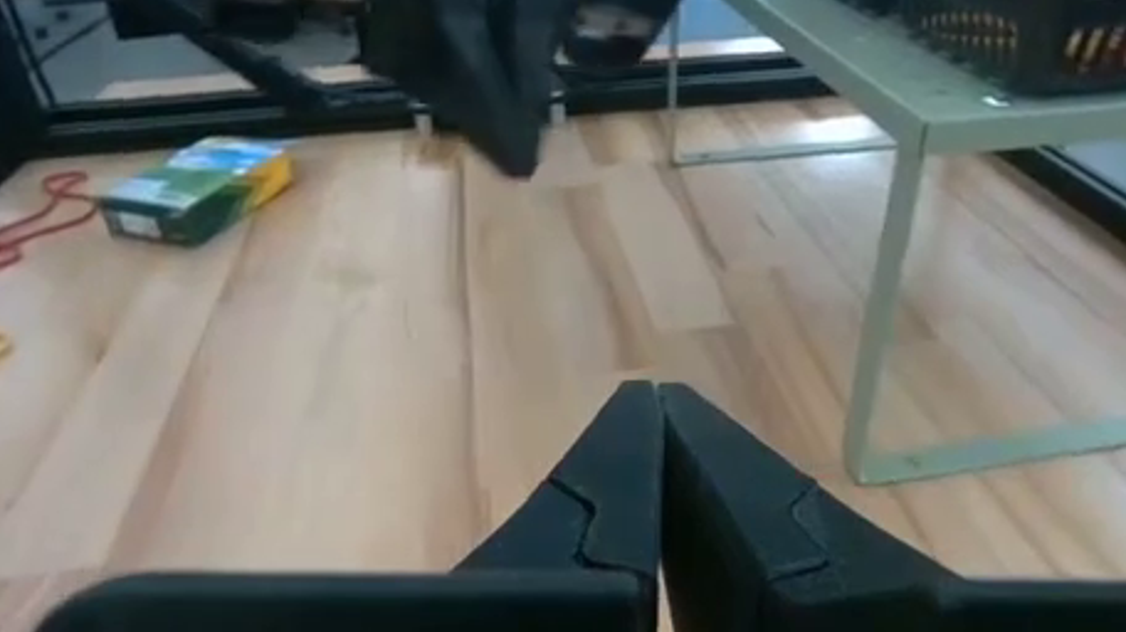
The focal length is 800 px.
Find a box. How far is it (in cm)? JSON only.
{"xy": [183, 198], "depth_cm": 49.1}
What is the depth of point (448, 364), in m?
0.389
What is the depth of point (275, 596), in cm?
3.4
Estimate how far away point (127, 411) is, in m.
0.366
